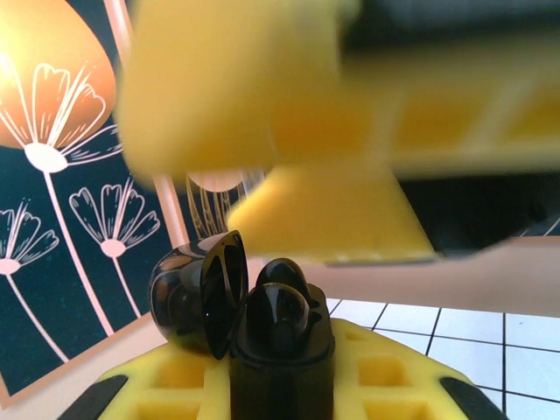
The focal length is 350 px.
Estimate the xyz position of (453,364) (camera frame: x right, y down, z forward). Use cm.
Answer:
(25.3, 22.0, 49.4)

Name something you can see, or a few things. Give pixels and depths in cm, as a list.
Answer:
- black charging case (282,350): 6.2 cm
- lid (199,293): 6.3 cm
- black earbuds (276,308): 6.5 cm

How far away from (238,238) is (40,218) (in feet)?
1.697

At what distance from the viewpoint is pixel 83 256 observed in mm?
539

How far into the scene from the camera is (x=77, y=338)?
52.4 cm

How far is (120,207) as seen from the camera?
595 mm

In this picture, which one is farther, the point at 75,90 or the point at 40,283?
the point at 75,90

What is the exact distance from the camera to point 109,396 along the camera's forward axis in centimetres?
5.6

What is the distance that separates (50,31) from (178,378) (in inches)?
25.19

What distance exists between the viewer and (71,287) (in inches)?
20.54

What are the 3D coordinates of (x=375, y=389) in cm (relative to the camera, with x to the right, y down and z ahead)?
(1.7, 3.1, 5.9)

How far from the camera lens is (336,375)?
0.063m

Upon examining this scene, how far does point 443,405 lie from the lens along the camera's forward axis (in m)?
0.055

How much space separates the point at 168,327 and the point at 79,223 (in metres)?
0.554

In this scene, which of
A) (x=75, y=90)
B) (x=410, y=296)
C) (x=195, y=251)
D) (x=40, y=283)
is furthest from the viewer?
(x=410, y=296)

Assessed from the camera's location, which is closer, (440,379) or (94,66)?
(440,379)

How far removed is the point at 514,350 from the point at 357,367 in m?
0.566

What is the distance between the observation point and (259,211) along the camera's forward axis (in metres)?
0.106
